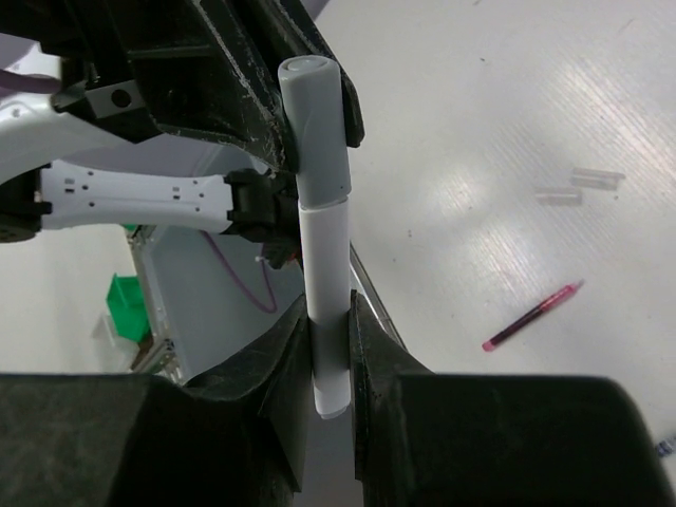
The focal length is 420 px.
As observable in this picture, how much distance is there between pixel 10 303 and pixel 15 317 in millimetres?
81

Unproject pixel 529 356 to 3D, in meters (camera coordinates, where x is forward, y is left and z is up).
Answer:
(0.422, -0.188, -0.108)

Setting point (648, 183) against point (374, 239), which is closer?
point (648, 183)

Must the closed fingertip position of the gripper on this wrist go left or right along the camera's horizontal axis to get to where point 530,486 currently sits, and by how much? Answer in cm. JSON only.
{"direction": "right", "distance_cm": 1.8}

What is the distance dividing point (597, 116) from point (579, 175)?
0.189ft

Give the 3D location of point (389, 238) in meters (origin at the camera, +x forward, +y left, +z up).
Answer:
(0.544, -0.057, 0.017)

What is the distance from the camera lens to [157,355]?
889 millimetres

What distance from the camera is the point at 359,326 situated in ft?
0.353

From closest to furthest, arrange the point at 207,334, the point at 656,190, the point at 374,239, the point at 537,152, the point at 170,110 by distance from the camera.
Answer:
the point at 170,110
the point at 656,190
the point at 537,152
the point at 374,239
the point at 207,334

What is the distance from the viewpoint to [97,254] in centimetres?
197.6

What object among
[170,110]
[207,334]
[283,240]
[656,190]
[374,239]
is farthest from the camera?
[207,334]

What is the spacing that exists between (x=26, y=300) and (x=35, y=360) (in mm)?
314

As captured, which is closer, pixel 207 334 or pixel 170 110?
pixel 170 110

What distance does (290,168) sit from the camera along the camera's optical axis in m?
0.091

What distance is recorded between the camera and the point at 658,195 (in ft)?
1.178

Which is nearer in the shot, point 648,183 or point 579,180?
point 648,183

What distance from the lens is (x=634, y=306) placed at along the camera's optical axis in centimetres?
36.6

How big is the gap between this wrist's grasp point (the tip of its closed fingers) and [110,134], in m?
0.212

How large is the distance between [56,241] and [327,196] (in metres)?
2.573

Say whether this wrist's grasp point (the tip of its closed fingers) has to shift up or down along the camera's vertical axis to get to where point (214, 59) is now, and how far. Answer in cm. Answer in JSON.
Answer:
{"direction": "up", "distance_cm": 6.4}

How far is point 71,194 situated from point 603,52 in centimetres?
54.1

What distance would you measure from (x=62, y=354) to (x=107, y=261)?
1.578 ft

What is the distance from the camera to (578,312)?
0.395 meters

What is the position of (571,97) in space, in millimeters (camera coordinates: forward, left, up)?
(408, -225, 153)

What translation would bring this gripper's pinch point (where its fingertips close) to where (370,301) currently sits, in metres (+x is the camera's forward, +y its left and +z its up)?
(0.405, -0.038, -0.048)

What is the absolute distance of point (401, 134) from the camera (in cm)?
53.8

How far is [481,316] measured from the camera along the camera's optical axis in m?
0.458
